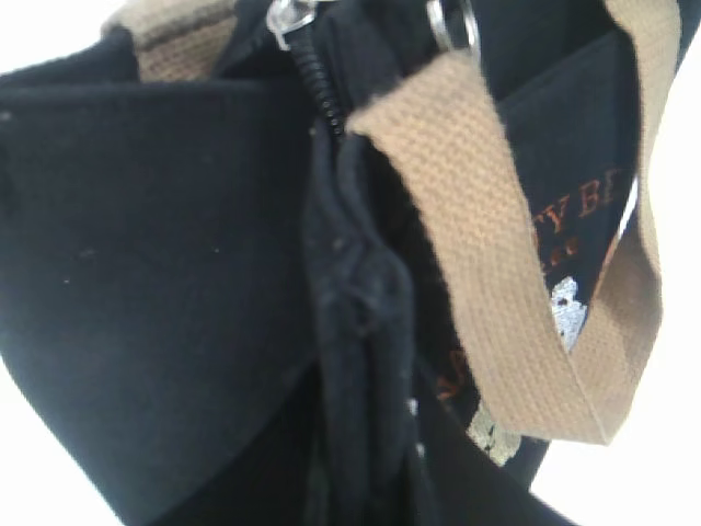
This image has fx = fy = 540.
From the camera, how far is point <658, 115>?
Point <658, 115> sits about 195 mm away.
In this picture, how far from the camera is point <310, 510>?
64 mm, roughly.
Straight-line distance, point <466, 492> to point <310, 510>?
Estimated: 20 mm.
Where along the depth axis is point <466, 492>, counting from the camera?
Estimated at 68 mm.
Is point <553, 159> more distant from the camera than 400 mm? Reply YES or NO.
NO.
If I'm looking through this camera, how far away is point <608, 332>?
It's 227 mm away.
